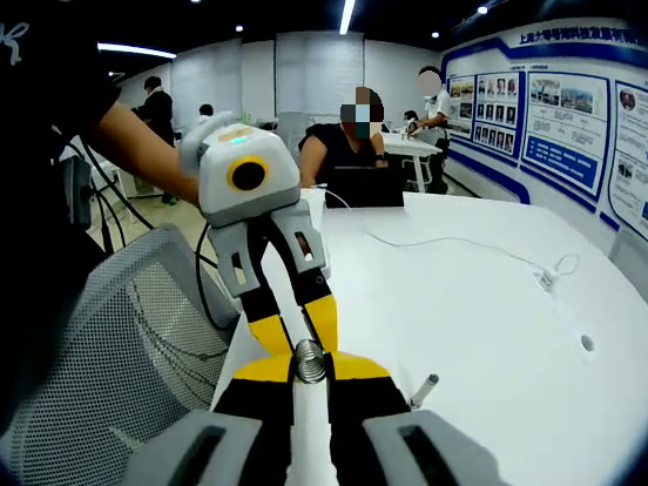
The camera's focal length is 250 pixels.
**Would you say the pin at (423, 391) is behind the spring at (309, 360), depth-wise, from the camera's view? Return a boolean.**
true

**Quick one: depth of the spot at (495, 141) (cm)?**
246.0 cm

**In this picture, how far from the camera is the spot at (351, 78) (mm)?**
3812 mm

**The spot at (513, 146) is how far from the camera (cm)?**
212.0 cm

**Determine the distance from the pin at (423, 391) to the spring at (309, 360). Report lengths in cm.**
15.7 cm

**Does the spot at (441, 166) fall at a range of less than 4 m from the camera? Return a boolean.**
true

